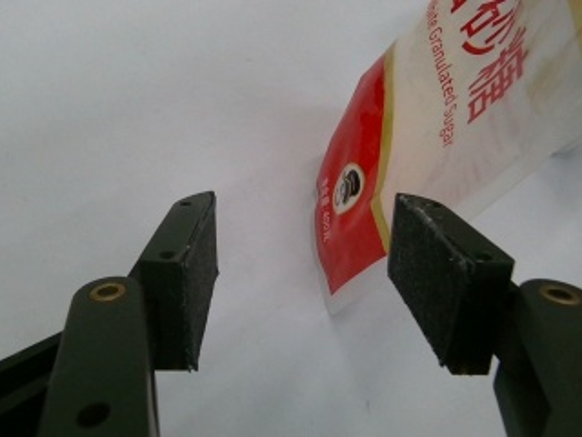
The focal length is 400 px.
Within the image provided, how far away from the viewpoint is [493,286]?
7.4 centimetres

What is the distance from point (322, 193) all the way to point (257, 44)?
0.121 metres

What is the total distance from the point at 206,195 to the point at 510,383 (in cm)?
7.9

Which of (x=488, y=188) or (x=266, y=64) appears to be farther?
(x=266, y=64)

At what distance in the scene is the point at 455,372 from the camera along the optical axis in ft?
0.268

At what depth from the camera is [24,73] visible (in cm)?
18.7

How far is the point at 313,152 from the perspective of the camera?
0.222 m

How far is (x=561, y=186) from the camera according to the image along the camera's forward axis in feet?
0.895

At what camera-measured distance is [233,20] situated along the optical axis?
24.9cm

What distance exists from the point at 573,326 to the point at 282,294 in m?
0.125

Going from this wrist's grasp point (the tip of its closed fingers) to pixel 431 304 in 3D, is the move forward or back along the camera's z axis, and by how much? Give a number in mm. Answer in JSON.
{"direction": "back", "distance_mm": 26}

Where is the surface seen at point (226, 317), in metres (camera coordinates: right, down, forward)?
(-0.028, 0.042, 0.166)

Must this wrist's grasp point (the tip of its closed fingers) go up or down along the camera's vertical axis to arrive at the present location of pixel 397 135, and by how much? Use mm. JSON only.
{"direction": "up", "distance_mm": 32}

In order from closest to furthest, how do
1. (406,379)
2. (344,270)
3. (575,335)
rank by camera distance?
1. (575,335)
2. (344,270)
3. (406,379)

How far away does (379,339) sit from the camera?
184 mm

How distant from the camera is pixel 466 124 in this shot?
0.122 m

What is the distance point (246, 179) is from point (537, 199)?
0.620 feet

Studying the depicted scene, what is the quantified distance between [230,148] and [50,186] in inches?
3.41

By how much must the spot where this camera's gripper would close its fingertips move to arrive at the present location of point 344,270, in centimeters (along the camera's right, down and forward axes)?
(1.9, 1.9, 4.7)

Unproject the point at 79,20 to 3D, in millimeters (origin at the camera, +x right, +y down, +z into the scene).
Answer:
(-119, -110, 212)

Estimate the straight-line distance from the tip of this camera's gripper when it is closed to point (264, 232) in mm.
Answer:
80

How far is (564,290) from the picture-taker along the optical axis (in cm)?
7.3

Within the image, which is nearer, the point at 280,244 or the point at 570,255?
the point at 280,244

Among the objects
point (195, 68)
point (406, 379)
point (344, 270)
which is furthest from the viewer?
point (195, 68)

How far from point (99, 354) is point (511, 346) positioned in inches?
2.69

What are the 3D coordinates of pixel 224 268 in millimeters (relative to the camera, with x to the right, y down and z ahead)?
(-30, 22, 176)
